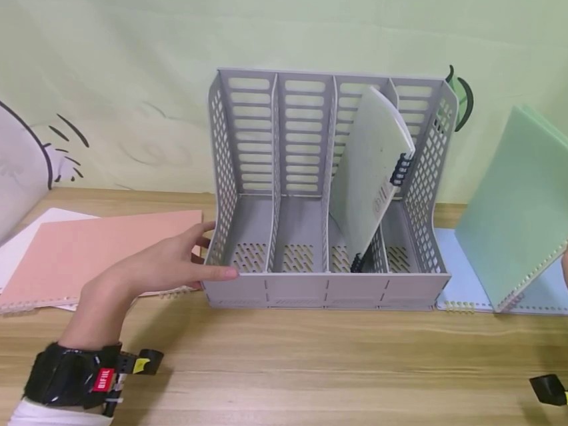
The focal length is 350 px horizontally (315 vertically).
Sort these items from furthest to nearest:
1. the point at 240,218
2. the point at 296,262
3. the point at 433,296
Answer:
the point at 240,218, the point at 296,262, the point at 433,296

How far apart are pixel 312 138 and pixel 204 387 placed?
42.2 cm

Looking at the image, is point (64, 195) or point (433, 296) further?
point (64, 195)

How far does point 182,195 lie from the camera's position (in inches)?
27.85

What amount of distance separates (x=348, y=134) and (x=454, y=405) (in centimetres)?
44.4

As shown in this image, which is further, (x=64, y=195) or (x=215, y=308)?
(x=64, y=195)

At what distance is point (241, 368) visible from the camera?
0.444 meters

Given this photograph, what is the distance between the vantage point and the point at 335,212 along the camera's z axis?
0.636 meters

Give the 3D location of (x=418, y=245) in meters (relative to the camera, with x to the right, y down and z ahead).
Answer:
(0.226, 0.062, 0.560)

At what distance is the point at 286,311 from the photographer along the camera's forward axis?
49.9 cm

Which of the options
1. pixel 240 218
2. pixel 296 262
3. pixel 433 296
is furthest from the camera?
pixel 240 218

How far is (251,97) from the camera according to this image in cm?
52.4

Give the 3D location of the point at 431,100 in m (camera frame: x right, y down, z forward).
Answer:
(0.225, -0.190, 0.505)

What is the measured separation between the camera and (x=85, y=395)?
339mm

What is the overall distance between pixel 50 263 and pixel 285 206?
0.382m

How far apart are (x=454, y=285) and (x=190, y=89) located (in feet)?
1.705

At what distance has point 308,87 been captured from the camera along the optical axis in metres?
0.505

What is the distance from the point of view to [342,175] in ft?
1.952

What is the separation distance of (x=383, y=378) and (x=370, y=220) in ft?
0.744

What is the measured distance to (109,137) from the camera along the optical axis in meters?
0.602

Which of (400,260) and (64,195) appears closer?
(400,260)

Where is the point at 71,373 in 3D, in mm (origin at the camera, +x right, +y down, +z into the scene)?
(-195, 166, 344)

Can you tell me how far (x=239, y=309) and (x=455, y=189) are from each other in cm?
45.7
